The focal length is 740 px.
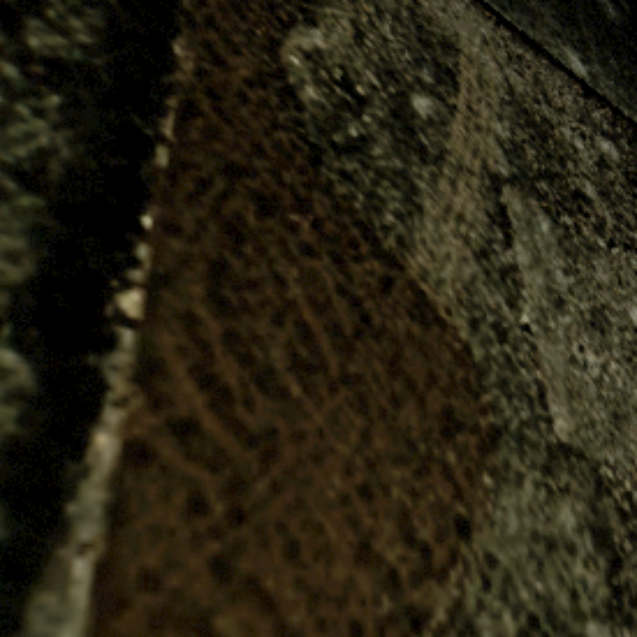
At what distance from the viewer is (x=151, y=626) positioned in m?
1.52

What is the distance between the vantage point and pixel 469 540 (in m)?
2.09

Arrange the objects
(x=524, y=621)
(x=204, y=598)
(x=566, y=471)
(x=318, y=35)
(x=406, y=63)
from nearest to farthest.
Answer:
(x=204, y=598)
(x=524, y=621)
(x=566, y=471)
(x=318, y=35)
(x=406, y=63)

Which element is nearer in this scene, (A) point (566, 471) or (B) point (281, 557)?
(B) point (281, 557)

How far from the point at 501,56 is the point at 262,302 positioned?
2.64 meters

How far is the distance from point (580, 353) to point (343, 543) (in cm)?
156

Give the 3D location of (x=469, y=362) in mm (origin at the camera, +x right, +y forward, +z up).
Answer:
(526, 2490, -150)

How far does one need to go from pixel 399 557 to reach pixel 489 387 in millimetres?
778

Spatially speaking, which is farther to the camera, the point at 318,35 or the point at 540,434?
the point at 318,35

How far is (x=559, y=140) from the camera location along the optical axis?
3.93 metres

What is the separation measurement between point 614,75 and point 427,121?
2.85 metres

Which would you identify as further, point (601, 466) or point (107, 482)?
point (601, 466)

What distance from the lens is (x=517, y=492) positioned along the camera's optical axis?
91.0 inches

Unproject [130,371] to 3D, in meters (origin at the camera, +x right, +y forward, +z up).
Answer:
(-0.40, 1.76, -0.12)

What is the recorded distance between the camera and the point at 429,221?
2769mm

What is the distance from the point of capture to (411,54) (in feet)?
11.0

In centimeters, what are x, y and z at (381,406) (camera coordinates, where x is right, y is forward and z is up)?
(19, 215, -25)

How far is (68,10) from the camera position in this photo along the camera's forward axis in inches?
87.0

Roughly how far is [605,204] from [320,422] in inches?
103

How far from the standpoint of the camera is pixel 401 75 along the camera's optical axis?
3.19 m

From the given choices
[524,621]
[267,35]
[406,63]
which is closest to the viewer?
[524,621]

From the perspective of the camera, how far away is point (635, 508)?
104 inches

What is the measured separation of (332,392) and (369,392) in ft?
0.45
